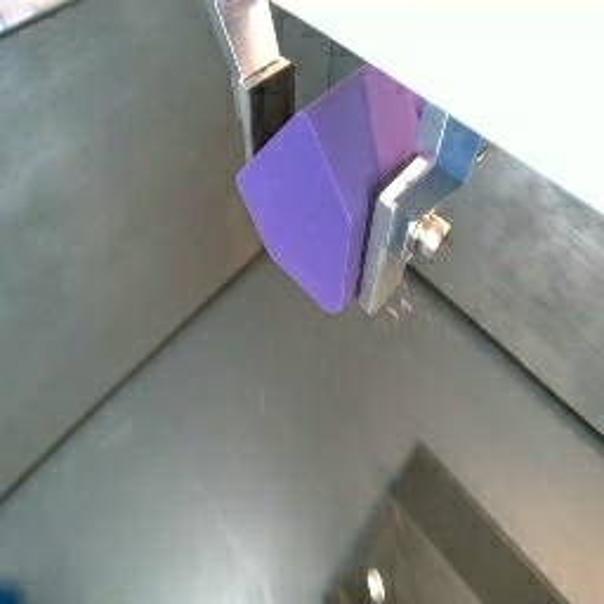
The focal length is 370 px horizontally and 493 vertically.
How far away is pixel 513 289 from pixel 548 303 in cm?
2.8

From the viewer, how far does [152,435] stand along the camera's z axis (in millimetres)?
309

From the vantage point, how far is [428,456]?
0.876ft

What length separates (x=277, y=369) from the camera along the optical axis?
33.4 centimetres

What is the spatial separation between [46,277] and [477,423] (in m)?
0.36

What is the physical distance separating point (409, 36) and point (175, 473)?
290 millimetres

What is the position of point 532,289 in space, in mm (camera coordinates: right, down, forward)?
(207, -10, 319)

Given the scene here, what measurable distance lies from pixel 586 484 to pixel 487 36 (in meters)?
0.34

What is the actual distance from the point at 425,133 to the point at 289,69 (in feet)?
0.22

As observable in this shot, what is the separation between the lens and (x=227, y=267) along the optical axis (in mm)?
364

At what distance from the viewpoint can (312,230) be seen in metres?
0.12

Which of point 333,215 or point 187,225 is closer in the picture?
point 333,215

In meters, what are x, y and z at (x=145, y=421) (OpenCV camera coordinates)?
(-0.128, 0.075, 0.314)

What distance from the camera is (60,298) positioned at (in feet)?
0.96

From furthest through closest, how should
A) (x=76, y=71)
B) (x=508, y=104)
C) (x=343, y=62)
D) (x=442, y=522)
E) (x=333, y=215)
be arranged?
(x=343, y=62), (x=76, y=71), (x=442, y=522), (x=333, y=215), (x=508, y=104)

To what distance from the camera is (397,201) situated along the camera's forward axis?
103mm

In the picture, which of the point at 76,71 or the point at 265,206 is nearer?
the point at 265,206

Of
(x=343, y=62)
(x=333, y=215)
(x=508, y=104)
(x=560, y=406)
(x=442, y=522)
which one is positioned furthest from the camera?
(x=343, y=62)

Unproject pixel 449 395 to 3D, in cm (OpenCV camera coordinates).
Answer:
(13.6, 6.0, 32.3)

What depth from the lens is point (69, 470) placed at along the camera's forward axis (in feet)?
0.97

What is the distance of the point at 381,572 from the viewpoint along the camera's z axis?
0.853 ft

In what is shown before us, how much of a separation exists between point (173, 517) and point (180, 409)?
6.6cm

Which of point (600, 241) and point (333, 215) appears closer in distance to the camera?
point (333, 215)
